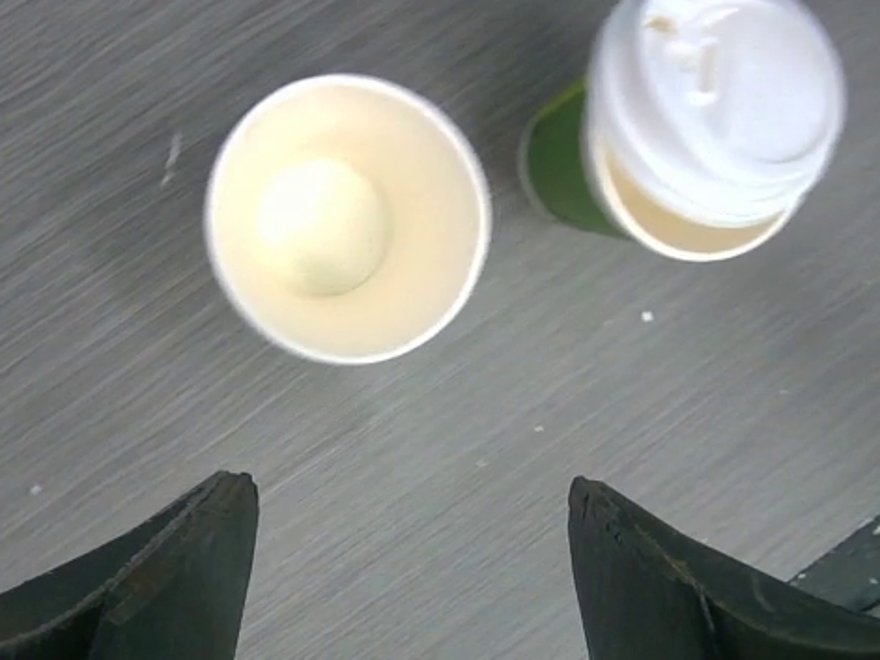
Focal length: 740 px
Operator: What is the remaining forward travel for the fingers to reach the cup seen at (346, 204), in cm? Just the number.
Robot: 19.5
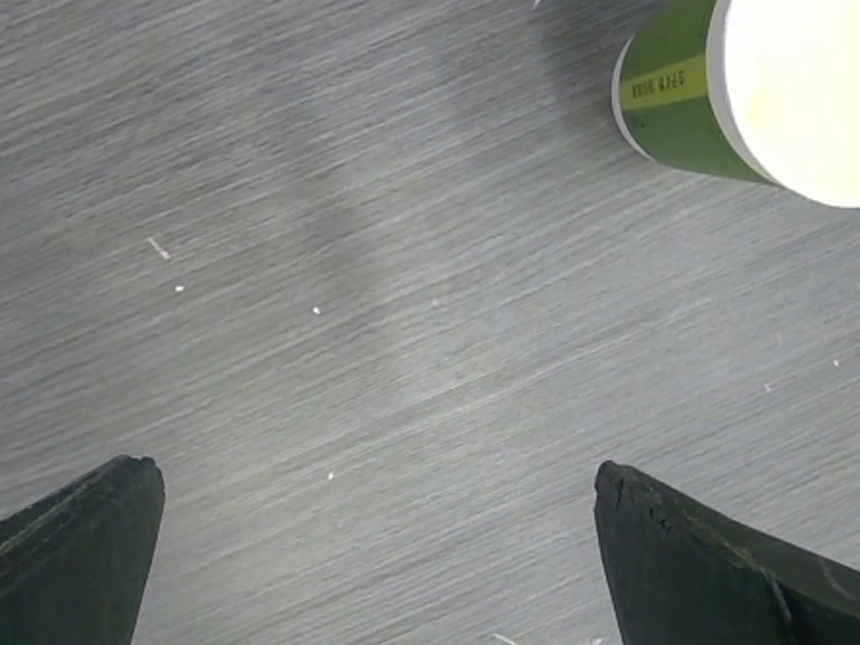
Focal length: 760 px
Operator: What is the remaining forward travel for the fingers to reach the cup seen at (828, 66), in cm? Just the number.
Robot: 11.2
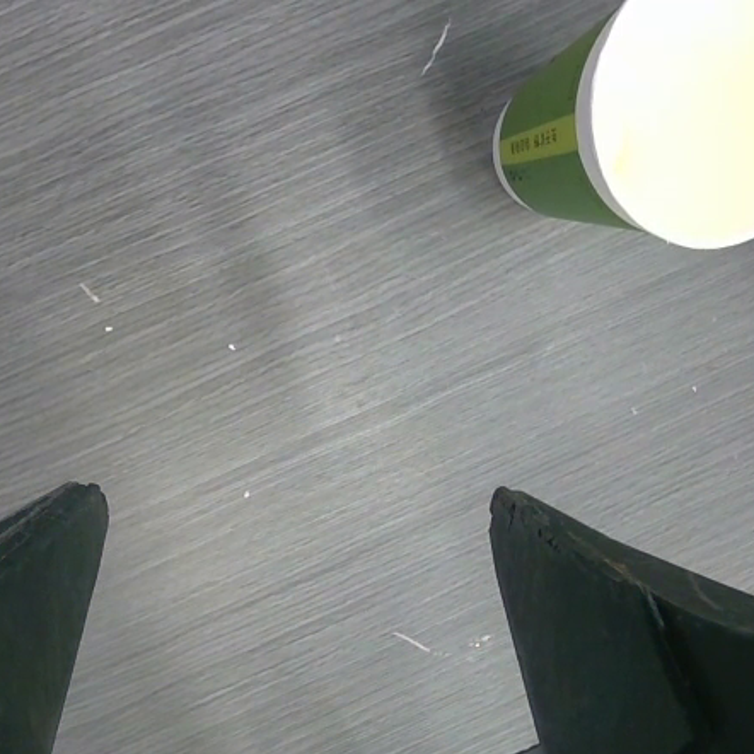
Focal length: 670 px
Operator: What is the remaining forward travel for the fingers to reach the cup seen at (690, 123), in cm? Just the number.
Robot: 11.4
